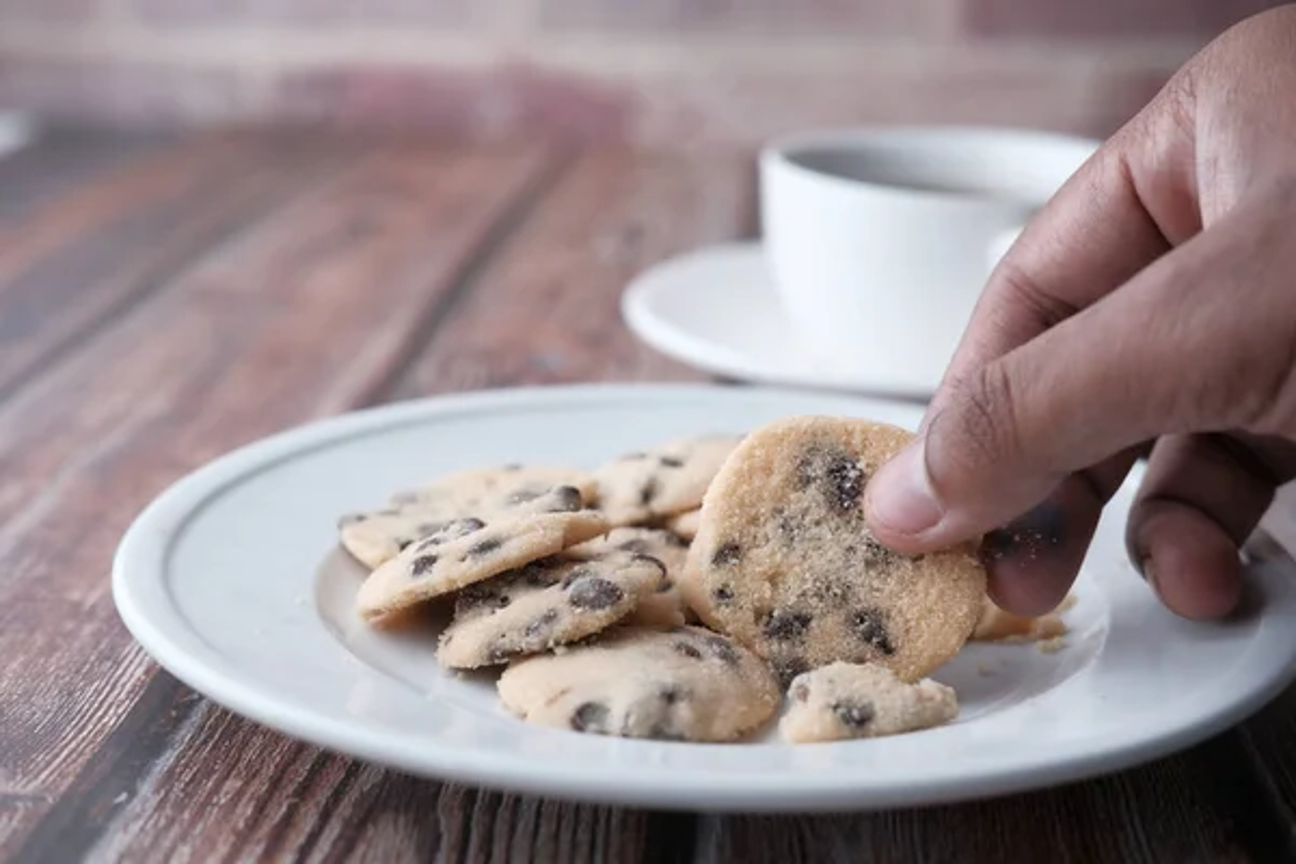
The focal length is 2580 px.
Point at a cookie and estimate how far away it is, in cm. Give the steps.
Location: (824, 558)
Edge pixels: (718, 476), (951, 655)
Size in the image = sqrt((951 - 718)^2 + (655 - 476)^2) = 294 px
True size: about 5.5 cm
Depth = focal length * true size / size in the image = 2580 * 5.5 / 294 = 48.3 cm
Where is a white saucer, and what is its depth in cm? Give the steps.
Location: (739, 325)
Edge pixels: (633, 279), (925, 398)
Size in the image = sqrt((925 - 633)^2 + (398 - 279)^2) = 315 px
True size: about 8.4 cm
Depth = focal length * true size / size in the image = 2580 * 8.4 / 315 = 68.8 cm
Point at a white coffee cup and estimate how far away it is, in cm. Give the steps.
Location: (899, 236)
Edge pixels: (783, 305), (1094, 141)
Size in the image = sqrt((1094 - 783)^2 + (305 - 141)^2) = 352 px
True size: about 9.0 cm
Depth = focal length * true size / size in the image = 2580 * 9.0 / 352 = 66.0 cm
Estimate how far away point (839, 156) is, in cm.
71.1
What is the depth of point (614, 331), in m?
0.719
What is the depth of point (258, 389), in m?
0.661
